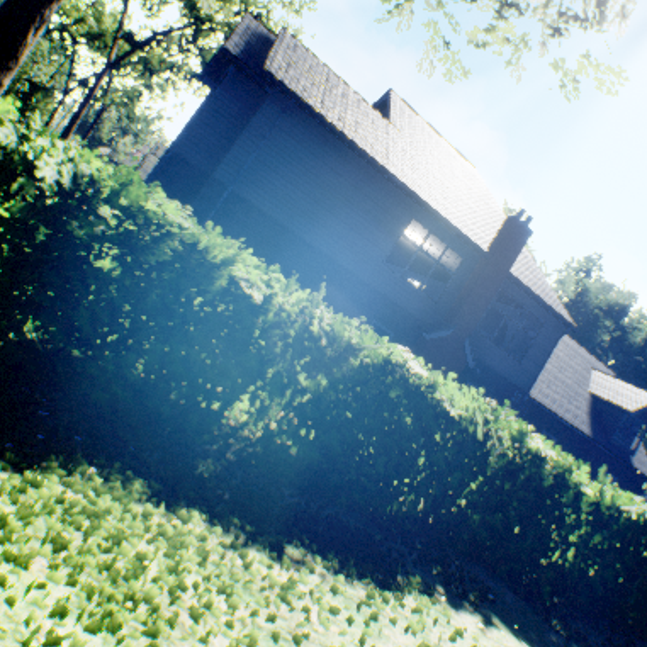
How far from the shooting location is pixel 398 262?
112ft

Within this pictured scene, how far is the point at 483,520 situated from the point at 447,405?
2596mm

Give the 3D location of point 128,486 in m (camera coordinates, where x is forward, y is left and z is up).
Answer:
(5.53, 1.73, -1.44)

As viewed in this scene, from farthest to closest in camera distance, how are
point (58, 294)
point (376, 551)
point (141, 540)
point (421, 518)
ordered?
1. point (421, 518)
2. point (376, 551)
3. point (58, 294)
4. point (141, 540)

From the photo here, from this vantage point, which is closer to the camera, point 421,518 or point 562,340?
point 421,518

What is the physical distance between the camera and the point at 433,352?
1950 cm

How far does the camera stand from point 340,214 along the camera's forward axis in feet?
57.8

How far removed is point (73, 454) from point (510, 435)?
270 inches

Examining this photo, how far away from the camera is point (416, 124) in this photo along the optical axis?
22.0 m

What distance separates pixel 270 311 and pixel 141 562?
3620mm

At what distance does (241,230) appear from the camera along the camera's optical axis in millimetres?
16743

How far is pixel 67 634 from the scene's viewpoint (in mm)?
3647

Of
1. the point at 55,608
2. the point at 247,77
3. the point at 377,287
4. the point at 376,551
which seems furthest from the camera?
the point at 377,287

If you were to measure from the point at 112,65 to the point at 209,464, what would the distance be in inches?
1464

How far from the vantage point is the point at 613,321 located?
214 feet

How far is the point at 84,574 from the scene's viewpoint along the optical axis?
4.26m

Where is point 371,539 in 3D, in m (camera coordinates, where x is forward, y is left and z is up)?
(7.75, -0.71, -2.86)

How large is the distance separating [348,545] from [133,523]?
3.03 metres

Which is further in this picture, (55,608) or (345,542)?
(345,542)

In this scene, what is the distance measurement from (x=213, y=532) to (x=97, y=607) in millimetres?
1721

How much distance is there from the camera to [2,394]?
5.86 metres

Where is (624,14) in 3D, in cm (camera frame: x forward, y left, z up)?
(910, -577, 594)

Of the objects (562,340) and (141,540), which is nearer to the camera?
(141,540)
